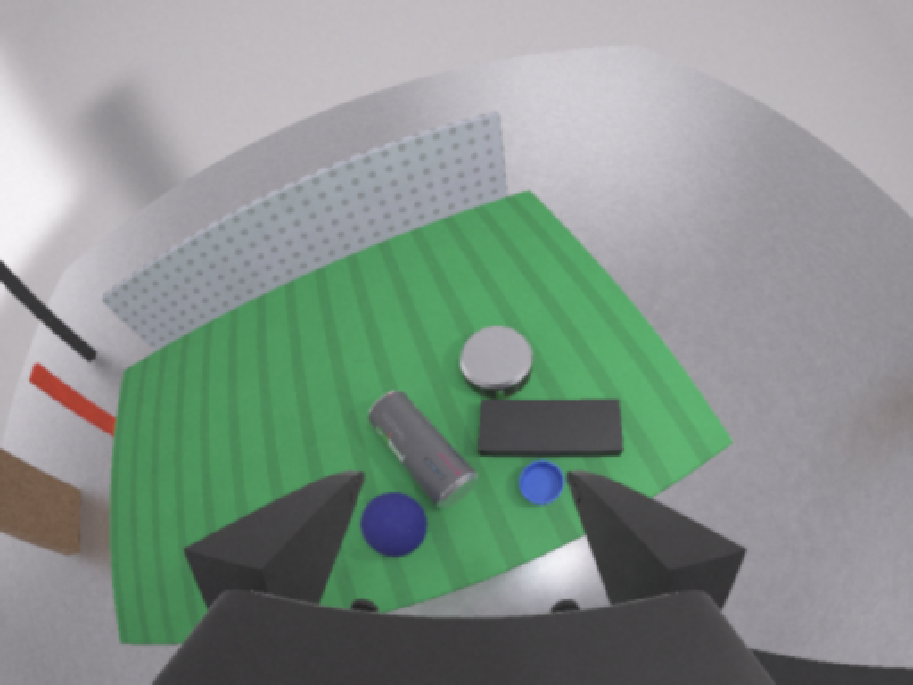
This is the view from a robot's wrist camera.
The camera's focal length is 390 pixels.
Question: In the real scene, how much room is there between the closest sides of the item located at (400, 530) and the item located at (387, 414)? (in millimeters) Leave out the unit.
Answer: 12

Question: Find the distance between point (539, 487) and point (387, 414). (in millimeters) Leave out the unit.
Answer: 177

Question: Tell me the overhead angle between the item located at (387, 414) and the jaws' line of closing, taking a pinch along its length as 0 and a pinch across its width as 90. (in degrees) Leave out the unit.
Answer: 49

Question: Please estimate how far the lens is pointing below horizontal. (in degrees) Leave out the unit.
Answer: 55

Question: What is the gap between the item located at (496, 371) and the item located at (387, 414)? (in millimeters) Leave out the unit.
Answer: 64

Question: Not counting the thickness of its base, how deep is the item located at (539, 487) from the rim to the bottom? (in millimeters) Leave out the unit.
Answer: 18

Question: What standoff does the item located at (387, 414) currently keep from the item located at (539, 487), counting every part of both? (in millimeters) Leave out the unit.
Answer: 42

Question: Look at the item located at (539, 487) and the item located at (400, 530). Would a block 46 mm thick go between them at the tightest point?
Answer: yep

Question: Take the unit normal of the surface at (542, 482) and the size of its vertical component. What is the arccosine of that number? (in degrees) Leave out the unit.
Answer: 0

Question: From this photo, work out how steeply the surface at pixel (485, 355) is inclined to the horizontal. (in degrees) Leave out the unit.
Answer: 0

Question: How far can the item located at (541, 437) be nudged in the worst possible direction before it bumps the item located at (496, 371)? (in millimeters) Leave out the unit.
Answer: 9

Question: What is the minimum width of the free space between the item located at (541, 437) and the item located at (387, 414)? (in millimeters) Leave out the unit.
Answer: 17

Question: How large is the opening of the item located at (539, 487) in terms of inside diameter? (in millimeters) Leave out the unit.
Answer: 43

